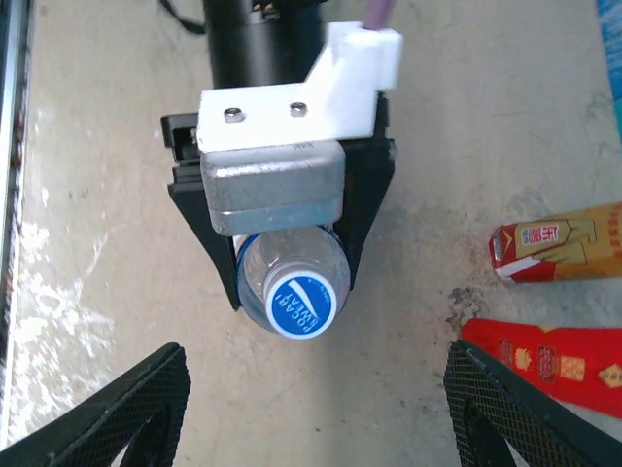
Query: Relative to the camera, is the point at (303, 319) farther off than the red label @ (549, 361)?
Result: No
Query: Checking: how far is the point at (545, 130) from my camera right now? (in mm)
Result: 486
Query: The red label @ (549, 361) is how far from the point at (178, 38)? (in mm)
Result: 412
